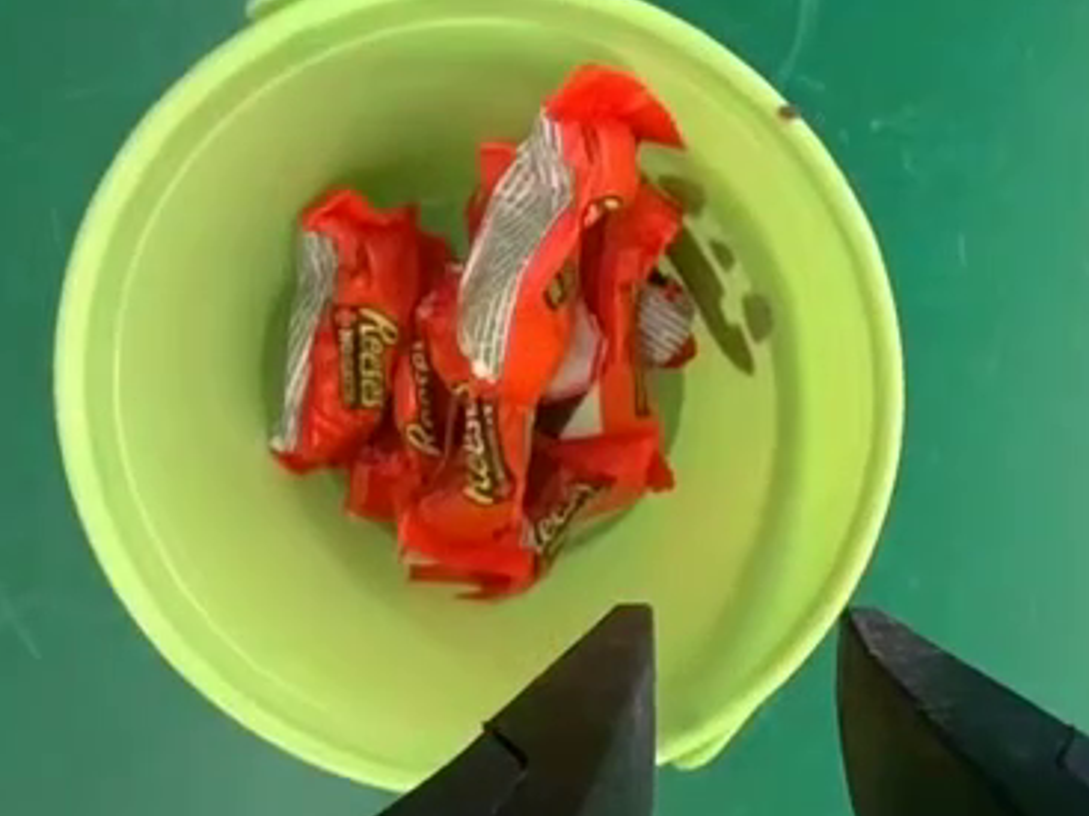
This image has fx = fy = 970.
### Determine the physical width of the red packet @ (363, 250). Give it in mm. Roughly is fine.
26 mm

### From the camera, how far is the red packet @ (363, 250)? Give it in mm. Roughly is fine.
224 mm

